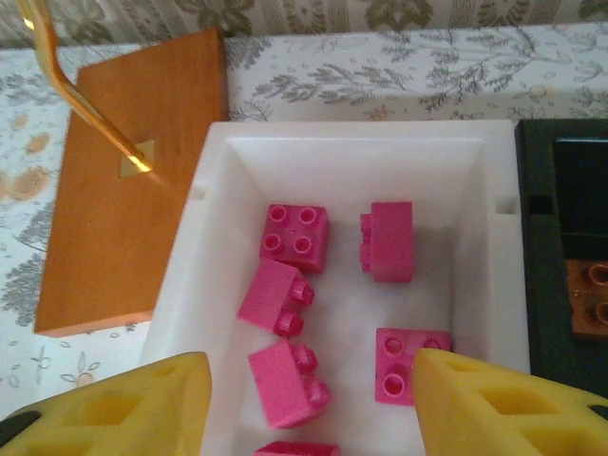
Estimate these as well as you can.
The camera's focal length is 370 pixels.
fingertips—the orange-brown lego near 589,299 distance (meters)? 0.131m
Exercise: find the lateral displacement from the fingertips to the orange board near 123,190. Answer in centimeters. 11.7cm left
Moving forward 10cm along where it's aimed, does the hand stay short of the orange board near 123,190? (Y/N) Y
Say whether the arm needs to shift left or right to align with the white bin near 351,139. Right
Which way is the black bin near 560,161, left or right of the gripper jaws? Right
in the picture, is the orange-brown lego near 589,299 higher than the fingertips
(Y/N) Y
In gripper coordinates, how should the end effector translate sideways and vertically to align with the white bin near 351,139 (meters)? 0.017m right; 0.042m up
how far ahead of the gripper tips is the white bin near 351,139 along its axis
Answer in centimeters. 7.6cm
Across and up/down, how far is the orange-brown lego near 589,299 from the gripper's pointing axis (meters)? 0.117m right; 0.020m down
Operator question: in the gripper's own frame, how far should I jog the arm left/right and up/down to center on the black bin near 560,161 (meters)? 0.091m right; 0.038m up
